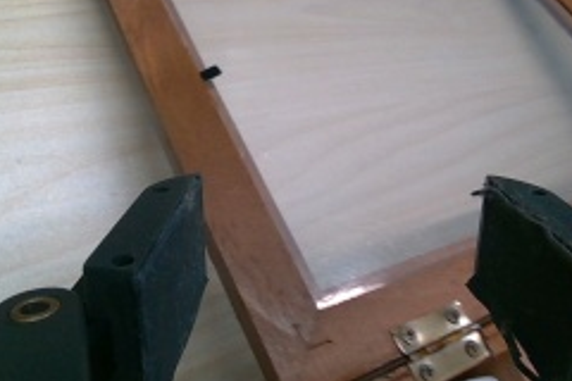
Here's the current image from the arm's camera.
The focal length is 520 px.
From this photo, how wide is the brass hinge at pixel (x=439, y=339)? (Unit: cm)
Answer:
1.6 centimeters
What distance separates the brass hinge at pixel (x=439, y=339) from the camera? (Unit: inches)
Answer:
5.1 inches
